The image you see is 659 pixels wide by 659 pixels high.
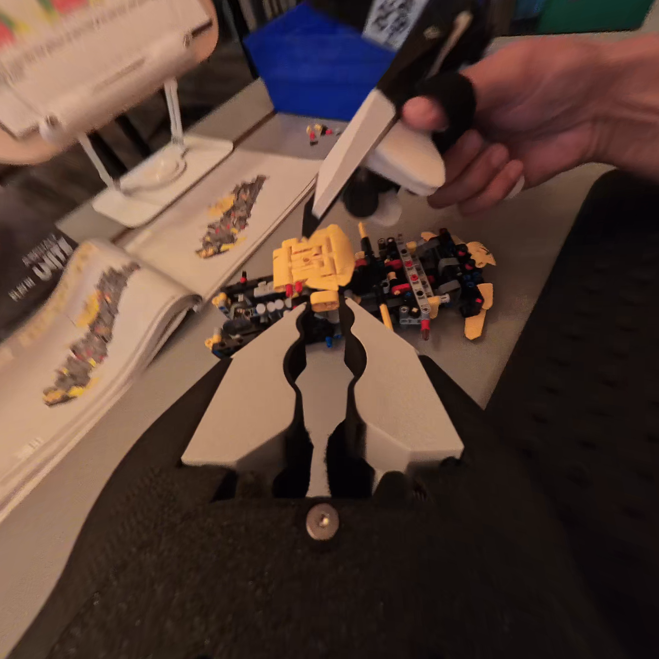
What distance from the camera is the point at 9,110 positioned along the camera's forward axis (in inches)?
10.96

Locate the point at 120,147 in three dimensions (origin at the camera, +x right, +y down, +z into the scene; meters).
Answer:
(-1.738, -1.509, 2.296)

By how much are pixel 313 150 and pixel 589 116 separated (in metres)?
0.334

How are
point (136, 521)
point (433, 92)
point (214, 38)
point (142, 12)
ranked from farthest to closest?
point (214, 38) > point (142, 12) > point (433, 92) > point (136, 521)

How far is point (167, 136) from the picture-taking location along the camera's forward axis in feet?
7.203

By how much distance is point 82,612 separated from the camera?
41mm

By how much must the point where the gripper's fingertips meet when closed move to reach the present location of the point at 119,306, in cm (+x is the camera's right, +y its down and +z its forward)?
(-22.2, -1.0, 14.0)

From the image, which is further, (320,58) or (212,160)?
(212,160)

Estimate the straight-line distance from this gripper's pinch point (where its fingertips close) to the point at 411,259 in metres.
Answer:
0.120

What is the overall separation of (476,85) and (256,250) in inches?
9.69

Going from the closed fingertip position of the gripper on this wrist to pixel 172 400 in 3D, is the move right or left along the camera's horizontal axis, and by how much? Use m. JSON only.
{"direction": "left", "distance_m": 0.140}

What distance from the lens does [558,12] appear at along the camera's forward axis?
481 millimetres

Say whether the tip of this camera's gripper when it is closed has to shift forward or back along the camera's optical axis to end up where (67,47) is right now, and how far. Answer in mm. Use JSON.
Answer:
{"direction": "forward", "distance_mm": 141}

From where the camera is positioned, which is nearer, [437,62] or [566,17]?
[437,62]

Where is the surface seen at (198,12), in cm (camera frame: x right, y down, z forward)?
(-16.9, -41.0, 35.7)

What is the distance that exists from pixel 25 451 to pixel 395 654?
14.18 inches

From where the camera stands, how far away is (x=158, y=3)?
0.332m

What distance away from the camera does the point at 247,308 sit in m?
0.244

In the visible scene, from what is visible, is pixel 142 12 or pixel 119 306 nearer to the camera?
pixel 119 306

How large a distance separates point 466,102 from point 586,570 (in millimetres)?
244

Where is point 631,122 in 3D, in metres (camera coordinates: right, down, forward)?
(0.187, -0.128, 0.171)

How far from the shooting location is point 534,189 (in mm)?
285

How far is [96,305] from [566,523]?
0.431 meters

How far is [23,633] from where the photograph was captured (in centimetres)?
18.0

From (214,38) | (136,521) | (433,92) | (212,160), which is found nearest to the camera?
(136,521)

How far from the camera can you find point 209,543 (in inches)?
1.85

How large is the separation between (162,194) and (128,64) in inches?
6.00
